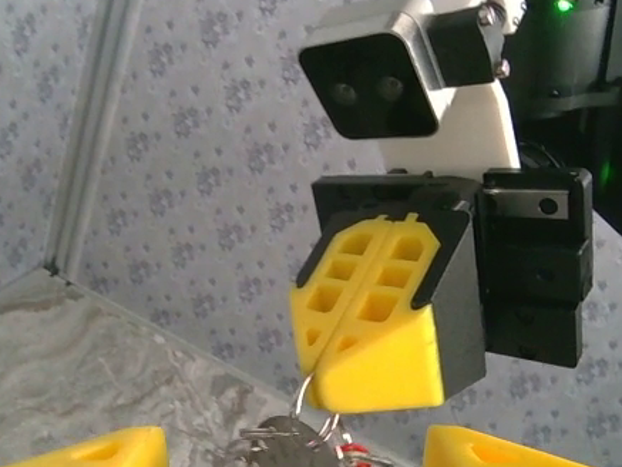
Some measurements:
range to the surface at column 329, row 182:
22.7cm.
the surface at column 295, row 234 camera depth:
78.8cm.
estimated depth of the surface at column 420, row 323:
15.8cm.
